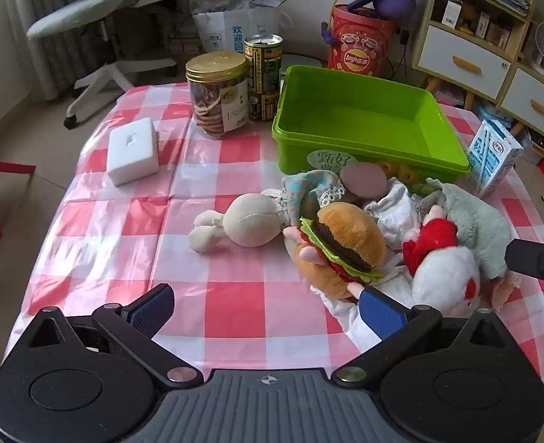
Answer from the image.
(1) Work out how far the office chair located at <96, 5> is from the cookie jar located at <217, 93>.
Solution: 30 in
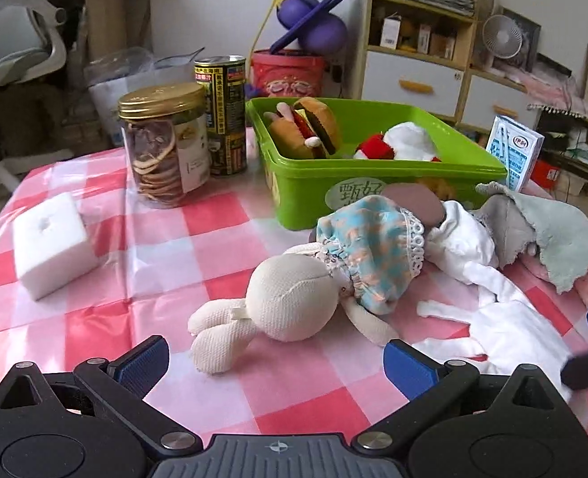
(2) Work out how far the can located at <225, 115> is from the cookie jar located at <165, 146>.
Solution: 3 in
